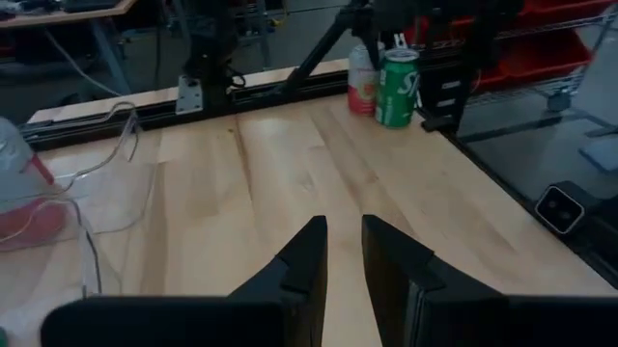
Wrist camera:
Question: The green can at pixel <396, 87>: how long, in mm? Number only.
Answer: 132

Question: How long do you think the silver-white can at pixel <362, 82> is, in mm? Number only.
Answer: 124

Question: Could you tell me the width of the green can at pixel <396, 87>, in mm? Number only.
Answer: 63

